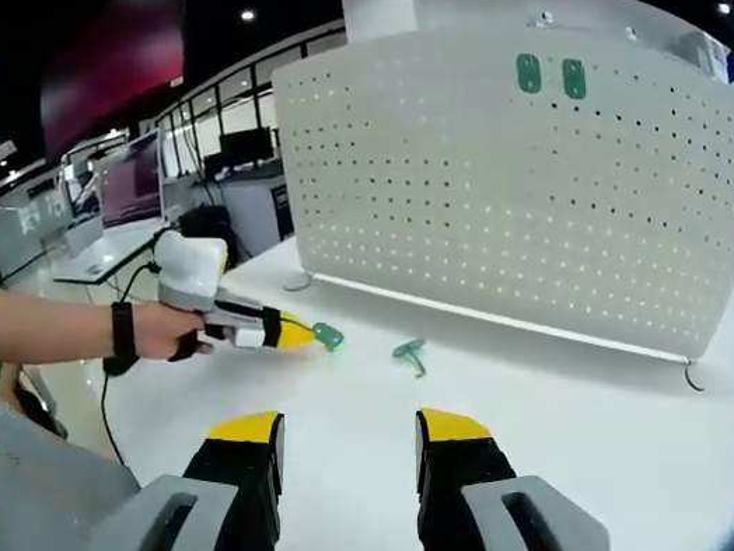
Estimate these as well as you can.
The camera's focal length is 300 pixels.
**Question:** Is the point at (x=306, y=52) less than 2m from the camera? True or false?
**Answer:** false

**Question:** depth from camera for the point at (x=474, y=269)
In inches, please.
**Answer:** Close to 14.5in.

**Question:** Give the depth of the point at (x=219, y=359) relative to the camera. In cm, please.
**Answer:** It's about 34.9cm away.

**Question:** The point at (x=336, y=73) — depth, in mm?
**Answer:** The point at (x=336, y=73) sits about 330mm away.

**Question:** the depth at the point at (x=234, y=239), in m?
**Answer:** 2.421m, roughly.

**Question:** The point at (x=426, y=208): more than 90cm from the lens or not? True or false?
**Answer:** false

